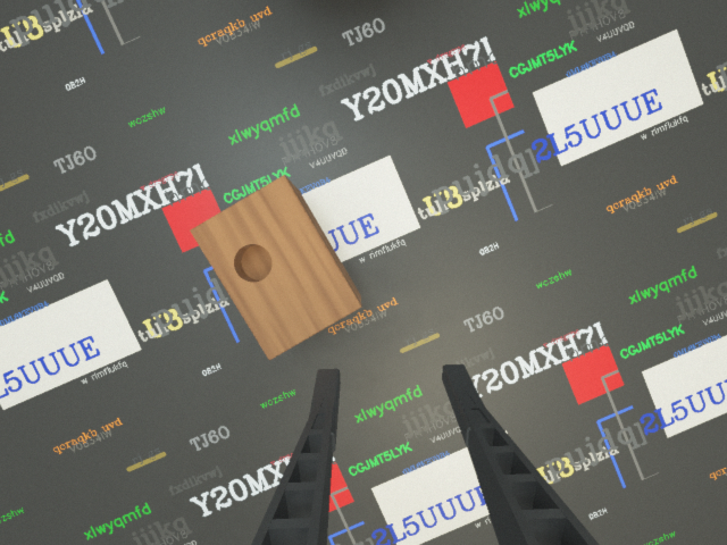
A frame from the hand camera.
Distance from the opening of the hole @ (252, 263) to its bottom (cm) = 1.1
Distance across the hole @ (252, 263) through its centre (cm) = 1.7
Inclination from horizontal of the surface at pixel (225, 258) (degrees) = 0
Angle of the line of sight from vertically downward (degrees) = 4
